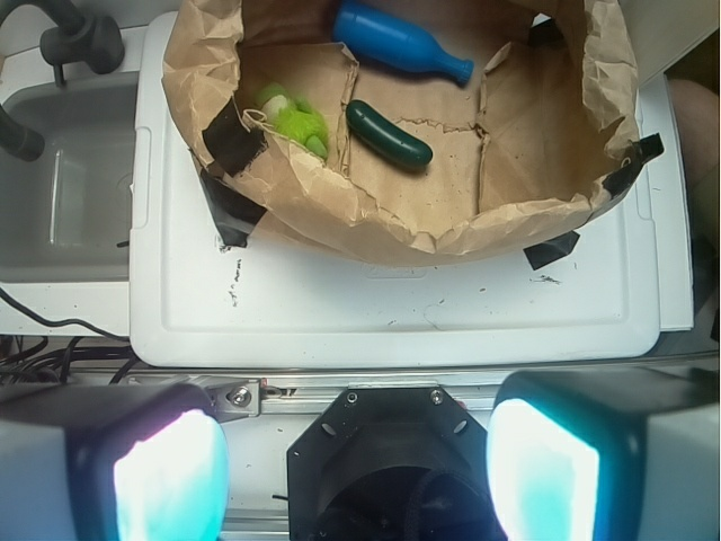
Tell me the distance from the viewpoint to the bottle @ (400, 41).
About 272 millimetres.
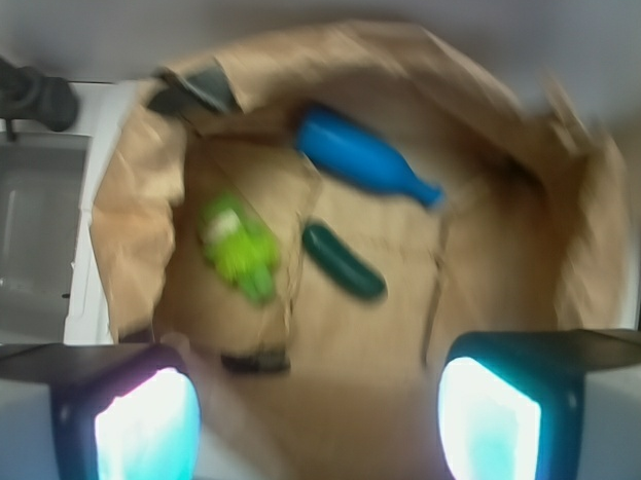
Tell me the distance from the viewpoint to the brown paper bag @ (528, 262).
About 250 millimetres.
